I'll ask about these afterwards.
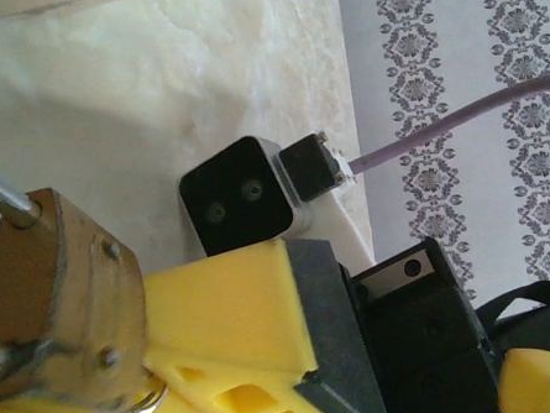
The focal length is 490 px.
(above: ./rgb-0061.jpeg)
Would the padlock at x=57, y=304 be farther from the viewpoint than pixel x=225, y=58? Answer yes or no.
no
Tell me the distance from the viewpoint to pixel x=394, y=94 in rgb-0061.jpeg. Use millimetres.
630 millimeters
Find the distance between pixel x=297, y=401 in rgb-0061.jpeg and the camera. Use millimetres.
99 millimeters
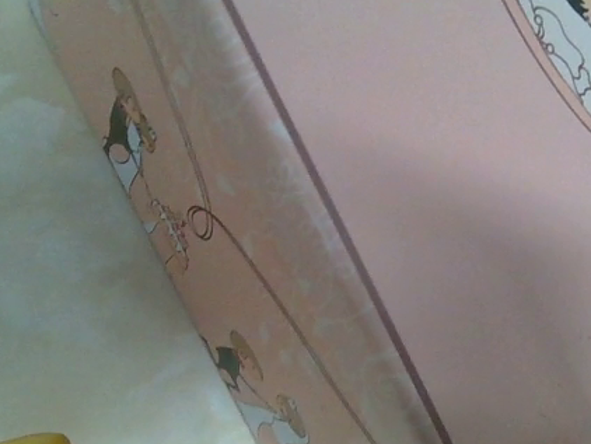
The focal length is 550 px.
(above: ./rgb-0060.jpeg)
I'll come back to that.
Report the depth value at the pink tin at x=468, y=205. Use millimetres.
90 millimeters
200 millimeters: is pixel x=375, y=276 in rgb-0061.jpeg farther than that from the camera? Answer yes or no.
no
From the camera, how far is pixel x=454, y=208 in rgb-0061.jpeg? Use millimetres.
603 millimeters
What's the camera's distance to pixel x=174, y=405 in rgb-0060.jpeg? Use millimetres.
143 millimeters
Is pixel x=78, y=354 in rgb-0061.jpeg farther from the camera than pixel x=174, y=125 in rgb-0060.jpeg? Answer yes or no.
no
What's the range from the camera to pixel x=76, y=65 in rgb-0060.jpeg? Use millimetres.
142 millimeters
